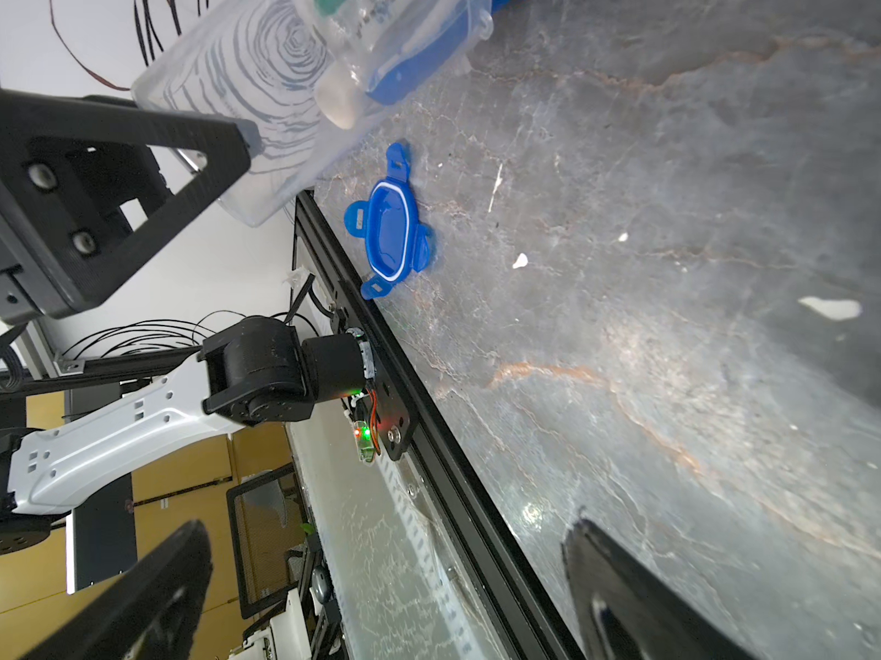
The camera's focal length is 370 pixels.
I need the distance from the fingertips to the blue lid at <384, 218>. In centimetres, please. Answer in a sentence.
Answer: The distance from the fingertips to the blue lid at <384, 218> is 28.2 centimeters.
